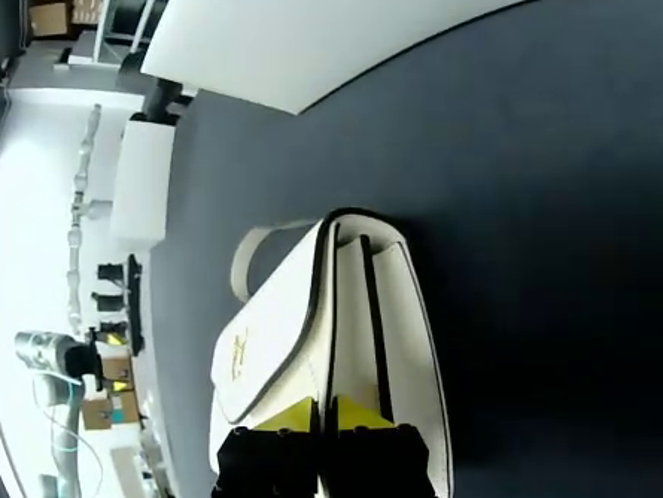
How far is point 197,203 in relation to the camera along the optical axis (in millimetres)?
499

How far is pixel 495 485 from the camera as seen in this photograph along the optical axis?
0.111 metres

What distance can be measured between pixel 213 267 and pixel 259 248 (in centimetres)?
13.8

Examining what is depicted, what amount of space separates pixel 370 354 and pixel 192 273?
440 millimetres

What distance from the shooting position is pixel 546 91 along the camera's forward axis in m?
0.113

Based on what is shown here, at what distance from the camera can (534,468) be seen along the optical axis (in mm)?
99

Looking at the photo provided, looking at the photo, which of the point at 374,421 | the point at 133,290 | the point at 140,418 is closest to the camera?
the point at 374,421

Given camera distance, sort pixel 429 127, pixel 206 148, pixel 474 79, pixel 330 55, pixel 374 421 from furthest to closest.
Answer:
pixel 206 148 > pixel 330 55 > pixel 429 127 > pixel 474 79 > pixel 374 421

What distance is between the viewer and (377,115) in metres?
0.198

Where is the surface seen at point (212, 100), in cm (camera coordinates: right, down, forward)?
(-21.3, -27.5, 50.1)

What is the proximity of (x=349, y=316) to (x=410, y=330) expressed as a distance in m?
0.028

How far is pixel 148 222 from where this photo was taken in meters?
0.678

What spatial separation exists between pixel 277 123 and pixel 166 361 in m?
0.676

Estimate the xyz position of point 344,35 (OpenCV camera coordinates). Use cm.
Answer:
(1.0, -13.8, 16.9)

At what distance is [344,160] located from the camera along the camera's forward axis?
8.70 inches

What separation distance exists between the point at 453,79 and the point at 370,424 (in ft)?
0.579

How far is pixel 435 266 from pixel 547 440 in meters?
0.107

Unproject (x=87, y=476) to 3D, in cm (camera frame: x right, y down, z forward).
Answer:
(-255.1, 229.0, 185.8)

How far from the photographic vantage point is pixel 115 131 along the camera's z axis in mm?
2681

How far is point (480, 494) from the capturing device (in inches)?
4.54

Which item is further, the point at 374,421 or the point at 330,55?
the point at 330,55

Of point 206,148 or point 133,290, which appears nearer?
point 206,148

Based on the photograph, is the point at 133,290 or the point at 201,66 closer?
the point at 201,66
